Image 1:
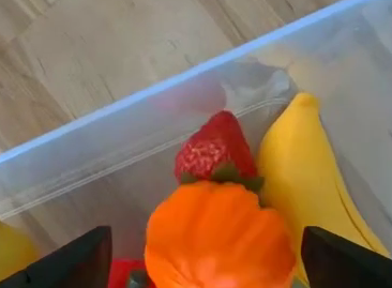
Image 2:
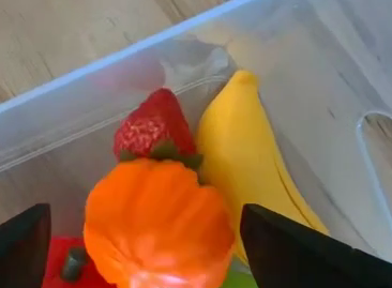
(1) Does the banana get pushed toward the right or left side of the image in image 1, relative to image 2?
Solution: right
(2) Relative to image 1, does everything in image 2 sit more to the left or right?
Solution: left
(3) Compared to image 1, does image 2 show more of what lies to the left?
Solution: no
